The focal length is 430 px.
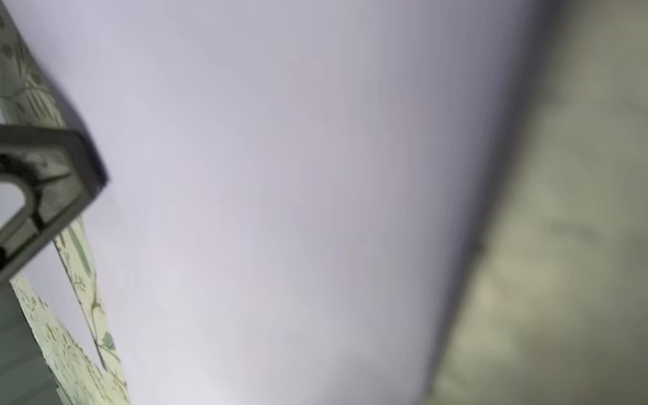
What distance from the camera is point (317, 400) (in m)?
0.07

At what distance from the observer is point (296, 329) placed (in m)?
0.06

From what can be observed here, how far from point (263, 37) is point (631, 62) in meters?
0.03

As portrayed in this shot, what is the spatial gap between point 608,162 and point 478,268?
0.041 feet

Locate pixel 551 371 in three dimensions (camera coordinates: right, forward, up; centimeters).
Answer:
(2.0, 4.1, -1.4)

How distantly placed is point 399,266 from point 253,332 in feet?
0.12

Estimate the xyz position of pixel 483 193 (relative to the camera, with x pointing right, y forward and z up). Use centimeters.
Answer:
(1.3, 3.9, 0.0)

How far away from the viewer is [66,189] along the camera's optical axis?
0.10m

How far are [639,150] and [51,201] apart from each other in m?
0.11

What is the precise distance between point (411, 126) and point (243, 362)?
0.06 m

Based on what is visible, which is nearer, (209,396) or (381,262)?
(381,262)

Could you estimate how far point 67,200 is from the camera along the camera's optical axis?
0.325ft

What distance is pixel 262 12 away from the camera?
46mm

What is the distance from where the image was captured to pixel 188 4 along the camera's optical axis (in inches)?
2.05

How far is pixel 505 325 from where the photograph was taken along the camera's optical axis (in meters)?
0.04

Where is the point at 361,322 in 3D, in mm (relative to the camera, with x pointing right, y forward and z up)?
(4, 54, -14)

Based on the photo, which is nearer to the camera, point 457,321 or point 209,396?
point 457,321

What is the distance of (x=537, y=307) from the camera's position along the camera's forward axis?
0.04 meters

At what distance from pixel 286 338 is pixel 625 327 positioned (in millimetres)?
44

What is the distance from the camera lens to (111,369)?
18.1cm

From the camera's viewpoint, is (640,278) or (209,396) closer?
(640,278)
